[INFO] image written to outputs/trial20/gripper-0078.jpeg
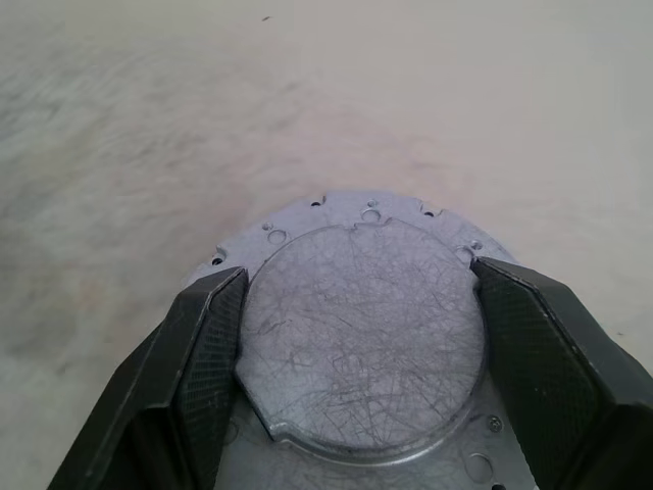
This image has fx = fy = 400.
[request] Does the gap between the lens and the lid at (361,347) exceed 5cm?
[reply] Yes.
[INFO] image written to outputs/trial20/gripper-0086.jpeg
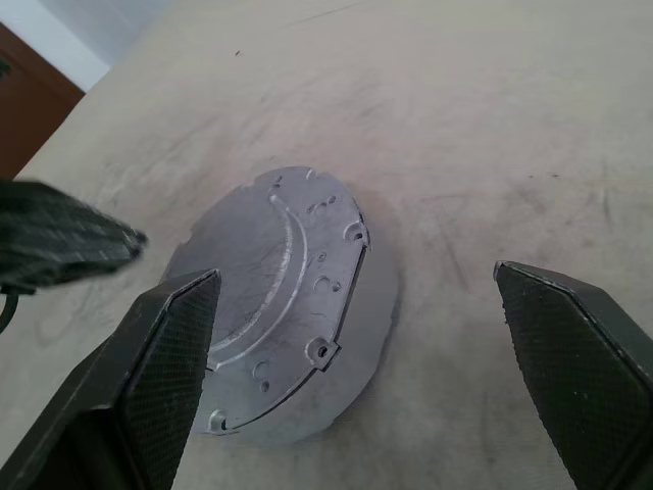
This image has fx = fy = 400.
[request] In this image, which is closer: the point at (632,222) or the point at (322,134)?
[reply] The point at (632,222).
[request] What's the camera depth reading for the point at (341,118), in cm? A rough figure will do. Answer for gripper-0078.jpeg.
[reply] 18cm.
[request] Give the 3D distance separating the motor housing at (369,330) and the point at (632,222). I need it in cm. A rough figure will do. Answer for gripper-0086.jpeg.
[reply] 8cm.
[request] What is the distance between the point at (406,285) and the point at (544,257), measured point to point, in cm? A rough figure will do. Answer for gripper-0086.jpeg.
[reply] 4cm.
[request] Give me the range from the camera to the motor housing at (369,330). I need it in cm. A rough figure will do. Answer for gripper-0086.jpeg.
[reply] 12cm.
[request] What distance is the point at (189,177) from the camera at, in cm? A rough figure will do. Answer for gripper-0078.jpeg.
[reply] 16cm.
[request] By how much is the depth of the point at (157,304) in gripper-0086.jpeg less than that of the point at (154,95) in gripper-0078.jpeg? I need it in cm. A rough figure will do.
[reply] 13cm.
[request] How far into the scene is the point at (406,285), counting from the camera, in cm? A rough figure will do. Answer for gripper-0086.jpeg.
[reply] 14cm.
